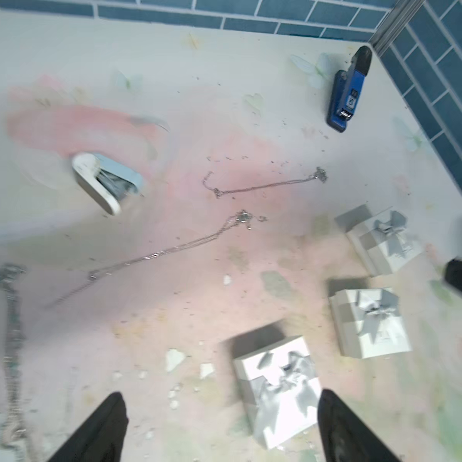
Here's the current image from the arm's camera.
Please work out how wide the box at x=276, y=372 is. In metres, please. 0.078
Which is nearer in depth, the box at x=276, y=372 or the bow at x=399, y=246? box
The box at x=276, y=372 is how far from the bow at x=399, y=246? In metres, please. 0.246
